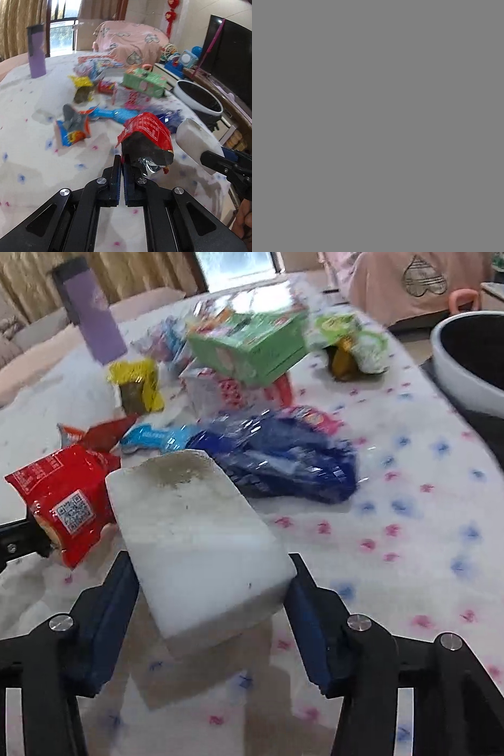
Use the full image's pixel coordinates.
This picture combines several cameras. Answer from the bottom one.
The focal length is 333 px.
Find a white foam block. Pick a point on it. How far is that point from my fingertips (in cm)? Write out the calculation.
Where the fingertips would meet: pixel (209, 564), depth ≈ 12.9 cm
White foam block: pixel (195, 530), depth ≈ 11.0 cm
Forward = object depth - fingertip depth = 11.0 - 12.9 = -1.9 cm
Right of the fingertips ≈ -0.5 cm
Down from the fingertips ≈ -1.8 cm
Distance = √(forward² + right² + down²) = √((-1.9)² + (-0.5)² + (-1.8)²) = 2.7 cm
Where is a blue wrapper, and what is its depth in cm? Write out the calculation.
Location: (286, 454)
Edge pixels: (186, 445), (355, 458)
Size in pixels = √((355 - 186)² + (458 - 445)²) = 169 px
Physical size ≈ 9.2 cm
Depth = focal length × physical size / size in pixels = 333 × 9.2 / 169 = 18.1 cm
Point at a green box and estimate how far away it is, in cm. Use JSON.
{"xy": [248, 346], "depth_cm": 19.0}
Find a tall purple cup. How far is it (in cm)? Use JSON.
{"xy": [92, 317], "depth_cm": 46.6}
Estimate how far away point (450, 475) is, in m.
0.15
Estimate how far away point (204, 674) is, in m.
0.13
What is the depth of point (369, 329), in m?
0.31
